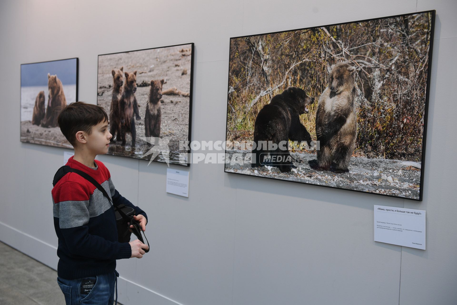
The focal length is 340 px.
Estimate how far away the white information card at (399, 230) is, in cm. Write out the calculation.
Edge pixels: (374, 227), (425, 227)
True size ≈ 27.0 cm
Apparent size = 425 - 374 = 51 px
Depth = focal length · true size / apparent size = 340 · 27.0 / 51 = 180.0 cm
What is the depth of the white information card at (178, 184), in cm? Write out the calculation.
Edge pixels: (177, 169), (177, 195)
True size ≈ 20.5 cm
Apparent size = 195 - 169 = 26 px
Depth = focal length · true size / apparent size = 340 · 20.5 / 26 = 268.1 cm
